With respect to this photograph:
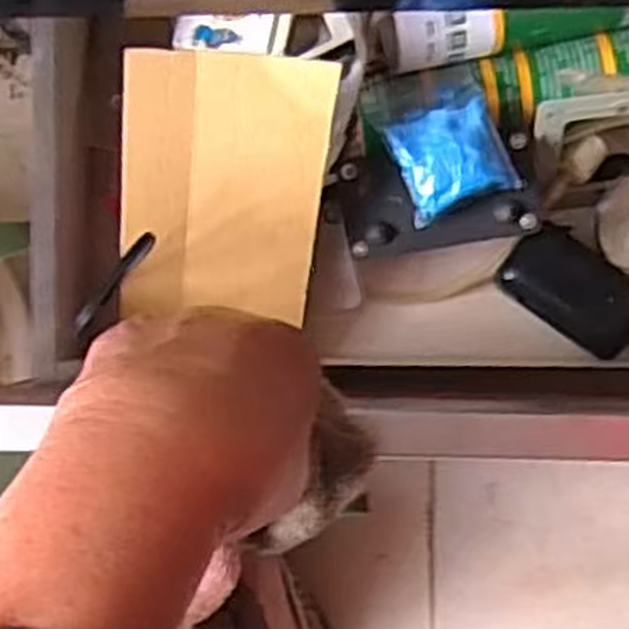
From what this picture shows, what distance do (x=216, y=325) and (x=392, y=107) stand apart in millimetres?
240

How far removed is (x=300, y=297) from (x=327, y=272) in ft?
0.072

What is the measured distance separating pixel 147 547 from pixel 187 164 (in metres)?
0.265

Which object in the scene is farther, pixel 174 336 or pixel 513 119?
pixel 513 119

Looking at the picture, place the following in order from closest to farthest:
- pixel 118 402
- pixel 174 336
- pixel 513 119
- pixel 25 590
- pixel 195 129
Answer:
pixel 25 590, pixel 118 402, pixel 174 336, pixel 195 129, pixel 513 119

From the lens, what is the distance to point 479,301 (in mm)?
547

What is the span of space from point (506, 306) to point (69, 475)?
1.148ft

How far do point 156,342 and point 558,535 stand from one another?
1.532 ft

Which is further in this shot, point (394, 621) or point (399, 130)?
point (394, 621)

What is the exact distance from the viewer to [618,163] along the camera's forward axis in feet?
1.766

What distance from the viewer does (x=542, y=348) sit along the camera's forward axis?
0.543 m

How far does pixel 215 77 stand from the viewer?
44.0 centimetres

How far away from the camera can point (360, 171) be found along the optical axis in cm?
50.8

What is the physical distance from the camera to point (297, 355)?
0.318 metres

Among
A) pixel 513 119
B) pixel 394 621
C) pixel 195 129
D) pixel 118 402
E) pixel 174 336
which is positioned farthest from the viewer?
pixel 394 621

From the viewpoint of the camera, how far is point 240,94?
446 mm

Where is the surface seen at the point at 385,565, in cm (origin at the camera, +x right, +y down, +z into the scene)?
(4.9, 17.6, 67.9)

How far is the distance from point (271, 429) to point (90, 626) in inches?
3.29

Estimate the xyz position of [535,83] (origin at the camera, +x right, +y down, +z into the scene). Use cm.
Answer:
(11.1, -11.7, 50.7)

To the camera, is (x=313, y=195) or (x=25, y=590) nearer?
(x=25, y=590)

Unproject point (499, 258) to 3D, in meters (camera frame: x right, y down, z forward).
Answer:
(0.100, -0.030, 0.543)

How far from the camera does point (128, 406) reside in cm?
25.7

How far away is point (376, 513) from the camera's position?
2.222 ft
